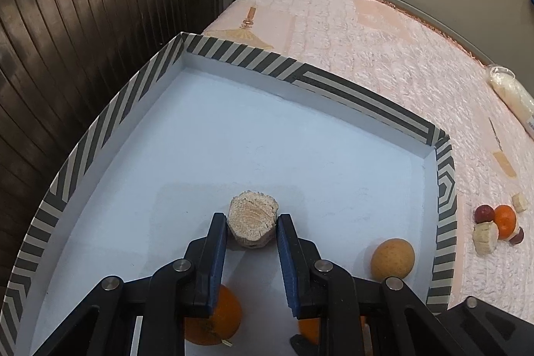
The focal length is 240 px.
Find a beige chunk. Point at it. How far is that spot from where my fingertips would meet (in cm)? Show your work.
Where the fingertips would meet: at (249, 227), depth ≈ 13.1 cm
Beige chunk: at (252, 215), depth ≈ 11.2 cm
Ahead = object depth − fingertip depth = 11.2 − 13.1 = -1.9 cm
Right of the fingertips ≈ 0.1 cm
Down from the fingertips ≈ -1.1 cm
Total distance = √(ahead² + right² + down²) = √((-1.9)² + 0.1² + (-1.1)²) = 2.2 cm
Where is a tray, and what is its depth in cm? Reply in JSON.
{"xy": [215, 119], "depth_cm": 16.2}
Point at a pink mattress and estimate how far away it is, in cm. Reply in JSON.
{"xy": [327, 26], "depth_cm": 25.1}
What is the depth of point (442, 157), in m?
0.13
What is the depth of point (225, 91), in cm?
17.4
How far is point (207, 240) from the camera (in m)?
0.10
